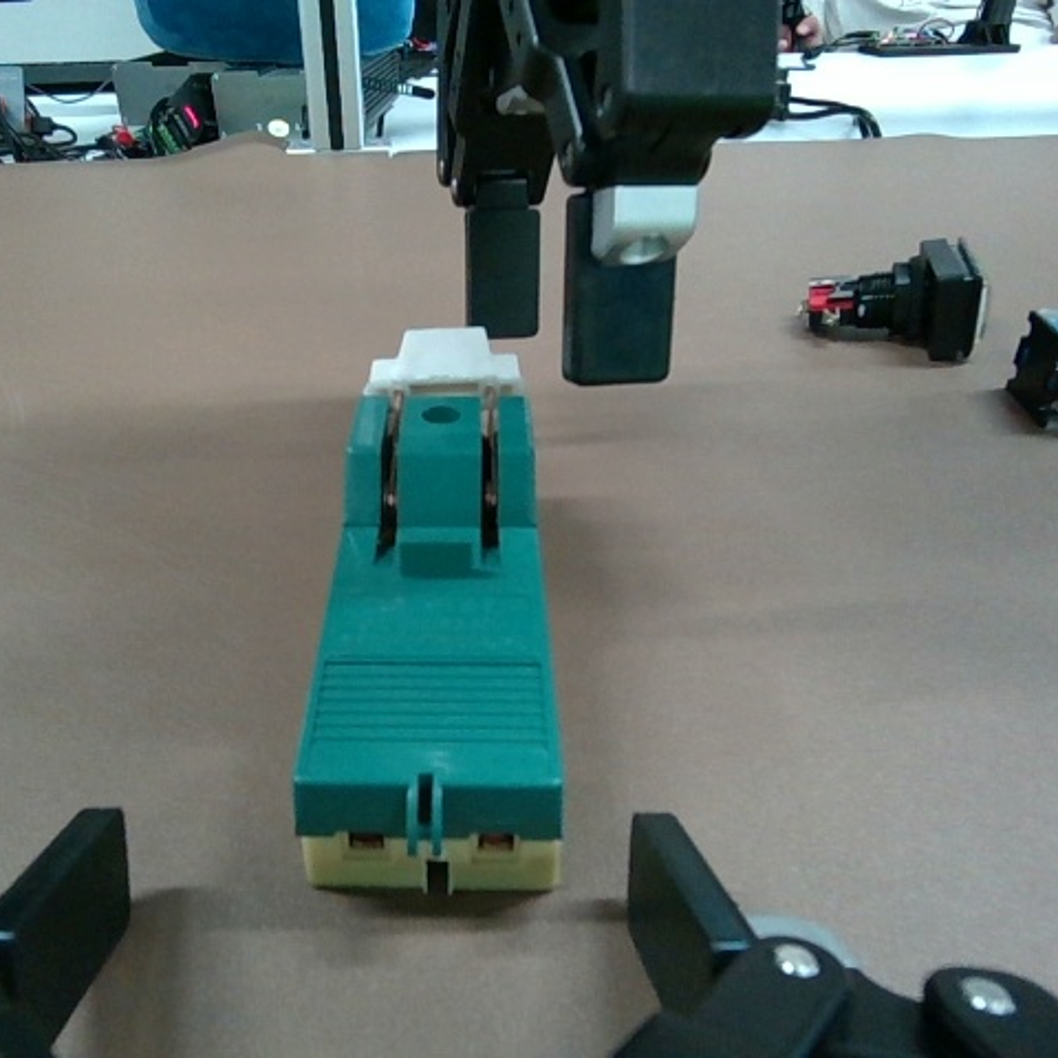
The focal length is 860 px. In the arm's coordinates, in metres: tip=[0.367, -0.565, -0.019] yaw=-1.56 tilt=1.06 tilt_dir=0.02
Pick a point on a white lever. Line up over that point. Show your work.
White lever: pixel (448, 353)
Spot straight below the gripper: (383, 861)
Offset right in the image ≈ 0.015 m
Offset up in the image ≈ 0.107 m
Image right, in the arm's axes = (cos(yaw), sin(yaw)) = (cos(-1.56), sin(-1.56)) = (0.011, -1.000)
Image up, in the arm's axes = (-sin(yaw), cos(yaw)) = (1.000, 0.011)
Move = offset right × image right + offset up × image up = 0.015 × (0.011, -1.000) + 0.107 × (1.000, 0.011) = (0.107, -0.014) m
New position = tip + move = (0.367, -0.565) + (0.107, -0.014) = (0.474, -0.579) m
Length of the move = √(0.107² + (-0.014)²) = 0.108 m
Lined up to begin with (within 0.02 m)? 0.108 ≥ 0.02, so no
